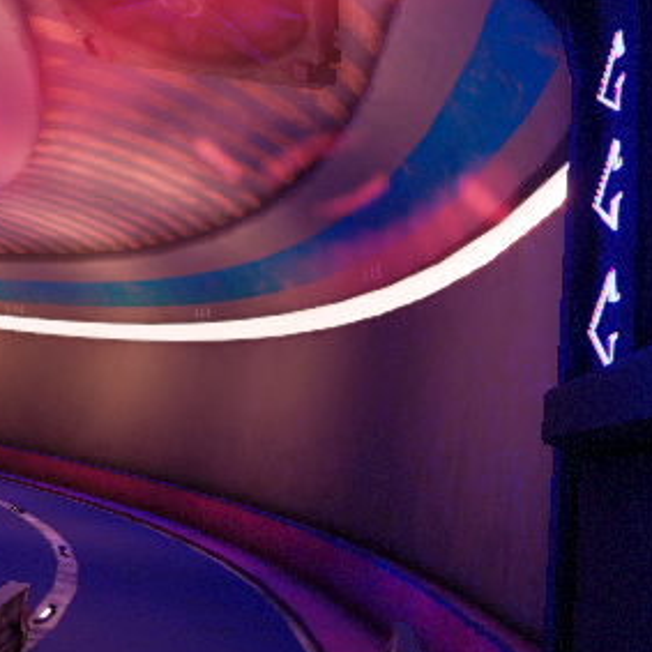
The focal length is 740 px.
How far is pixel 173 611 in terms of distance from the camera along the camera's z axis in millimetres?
16293

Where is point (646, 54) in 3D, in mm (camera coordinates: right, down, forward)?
(3001, -2545, 6502)

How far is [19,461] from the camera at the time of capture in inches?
1648

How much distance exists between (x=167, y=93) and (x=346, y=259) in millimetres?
8016

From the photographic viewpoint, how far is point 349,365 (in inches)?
961

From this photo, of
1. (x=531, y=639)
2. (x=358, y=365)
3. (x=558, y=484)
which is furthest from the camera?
(x=358, y=365)

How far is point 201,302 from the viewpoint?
116ft

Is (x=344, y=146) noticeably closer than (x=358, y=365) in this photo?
Yes

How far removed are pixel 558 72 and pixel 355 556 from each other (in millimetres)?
13136

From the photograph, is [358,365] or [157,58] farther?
[358,365]

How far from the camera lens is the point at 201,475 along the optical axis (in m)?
32.8

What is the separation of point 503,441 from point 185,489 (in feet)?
70.7

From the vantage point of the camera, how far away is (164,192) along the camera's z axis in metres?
28.5

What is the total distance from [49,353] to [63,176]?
58.7 feet

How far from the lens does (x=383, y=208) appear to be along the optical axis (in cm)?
2047

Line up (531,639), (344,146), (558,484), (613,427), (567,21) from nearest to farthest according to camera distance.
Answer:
1. (613,427)
2. (558,484)
3. (567,21)
4. (531,639)
5. (344,146)

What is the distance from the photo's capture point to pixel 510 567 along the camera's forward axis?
1230 centimetres

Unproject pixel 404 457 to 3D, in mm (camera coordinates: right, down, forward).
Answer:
(1942, 3048, 19225)

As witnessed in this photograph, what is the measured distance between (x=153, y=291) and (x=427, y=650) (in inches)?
1067

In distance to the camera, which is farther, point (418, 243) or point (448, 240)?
point (418, 243)

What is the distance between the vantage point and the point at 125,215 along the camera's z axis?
107 feet

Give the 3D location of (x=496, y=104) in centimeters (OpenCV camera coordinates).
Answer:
(316, -412, 1310)

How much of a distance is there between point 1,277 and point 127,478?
16475mm
